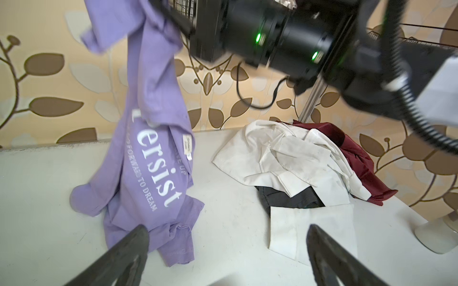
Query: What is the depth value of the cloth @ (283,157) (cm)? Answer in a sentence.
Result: The estimated depth of the cloth @ (283,157) from the camera is 49.1 cm.
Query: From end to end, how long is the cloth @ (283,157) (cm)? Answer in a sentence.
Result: The true length of the cloth @ (283,157), not its pixel size, is 41.5 cm.
